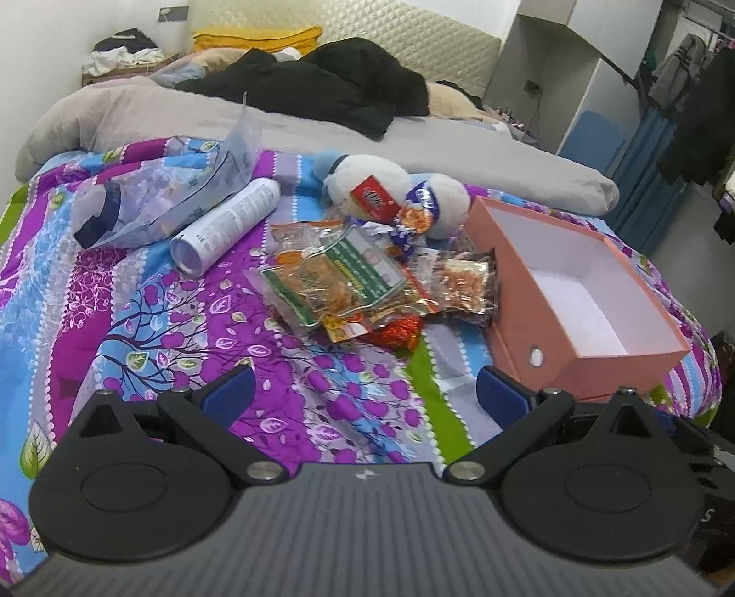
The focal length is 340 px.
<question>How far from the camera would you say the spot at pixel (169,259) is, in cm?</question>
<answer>39.1</answer>
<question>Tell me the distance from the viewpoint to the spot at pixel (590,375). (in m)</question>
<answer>0.314</answer>
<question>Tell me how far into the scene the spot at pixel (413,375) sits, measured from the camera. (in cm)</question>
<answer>37.0</answer>
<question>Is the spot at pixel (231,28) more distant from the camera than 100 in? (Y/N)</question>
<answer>N.</answer>
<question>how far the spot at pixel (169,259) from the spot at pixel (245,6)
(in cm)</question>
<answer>172.1</answer>
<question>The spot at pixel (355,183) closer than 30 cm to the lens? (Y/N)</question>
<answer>N.</answer>
